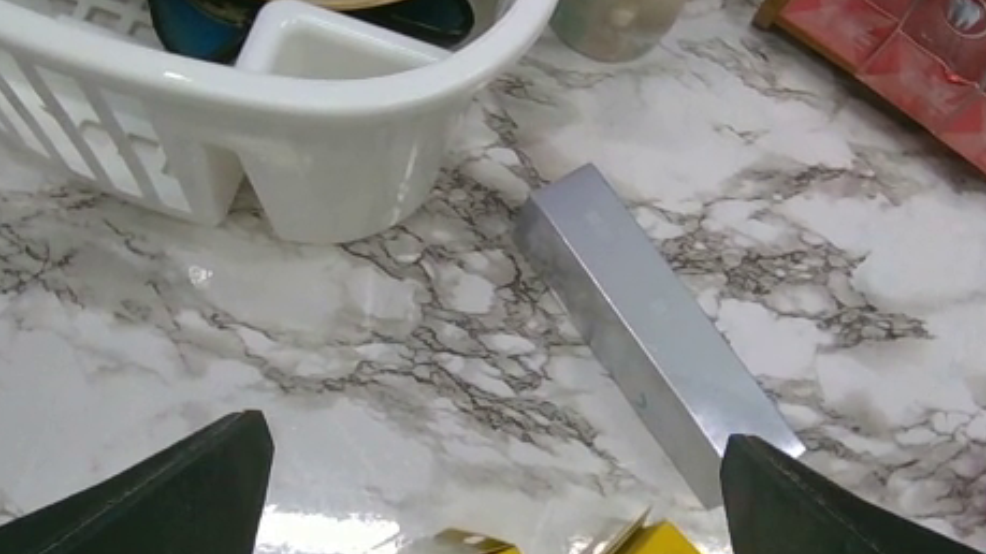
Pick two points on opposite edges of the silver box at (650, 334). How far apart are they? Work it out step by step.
Real size ≈ 5.4 cm
Endpoints: (606, 368), (695, 302)
Size in pixels = sqrt((695 - 606)^2 + (368 - 302)^2) = 111 px
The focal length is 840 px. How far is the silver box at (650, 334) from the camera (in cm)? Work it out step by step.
Distance = focal length * real size / size in pixels = 840 * 5.4 / 111 = 40.9 cm
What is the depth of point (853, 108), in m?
0.505
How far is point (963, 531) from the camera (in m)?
0.428
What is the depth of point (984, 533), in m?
0.430
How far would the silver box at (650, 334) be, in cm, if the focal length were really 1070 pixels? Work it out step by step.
Distance = focal length * real size / size in pixels = 1070 * 5.4 / 111 = 52.1 cm
